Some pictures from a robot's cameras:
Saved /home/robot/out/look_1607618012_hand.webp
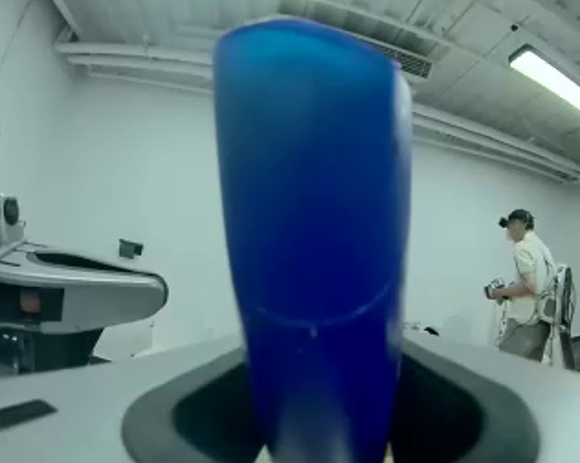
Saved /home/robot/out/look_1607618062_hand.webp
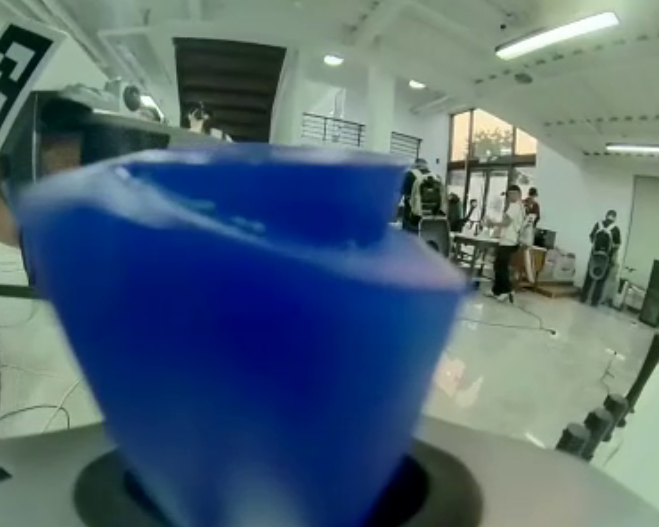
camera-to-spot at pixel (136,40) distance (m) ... 2.02
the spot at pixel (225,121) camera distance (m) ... 3.57
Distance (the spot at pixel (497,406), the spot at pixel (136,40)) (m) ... 4.72
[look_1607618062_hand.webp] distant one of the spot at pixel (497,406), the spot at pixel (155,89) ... spot at pixel (155,89)
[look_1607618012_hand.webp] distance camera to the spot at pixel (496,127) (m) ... 2.57
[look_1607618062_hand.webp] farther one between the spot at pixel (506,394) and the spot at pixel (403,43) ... spot at pixel (403,43)
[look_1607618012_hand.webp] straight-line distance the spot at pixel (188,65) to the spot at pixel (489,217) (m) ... 3.53
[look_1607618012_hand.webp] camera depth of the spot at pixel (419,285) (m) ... 2.62
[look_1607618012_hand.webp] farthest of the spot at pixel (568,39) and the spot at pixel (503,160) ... spot at pixel (503,160)
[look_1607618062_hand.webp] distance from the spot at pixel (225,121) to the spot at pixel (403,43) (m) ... 2.69
